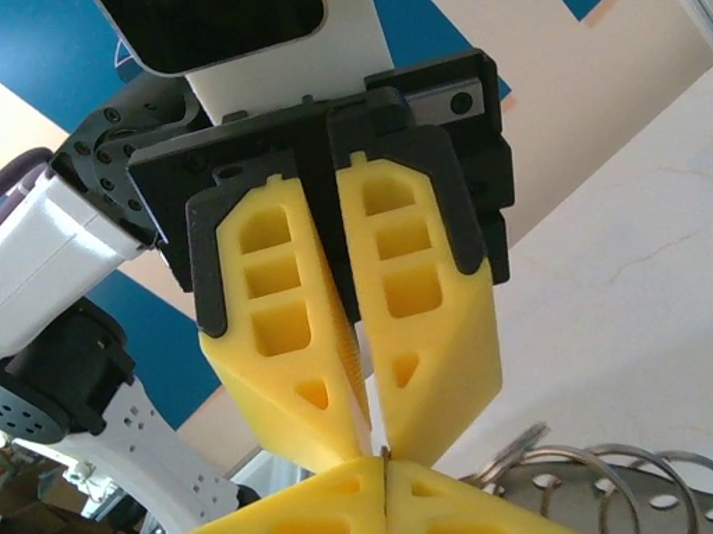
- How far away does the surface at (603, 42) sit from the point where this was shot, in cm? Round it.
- Approximately 66 cm.
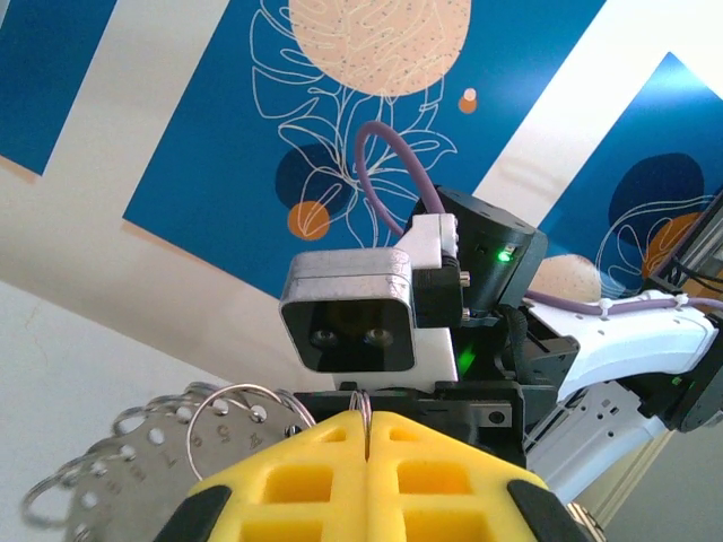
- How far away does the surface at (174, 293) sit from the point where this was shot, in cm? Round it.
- Approximately 67 cm.
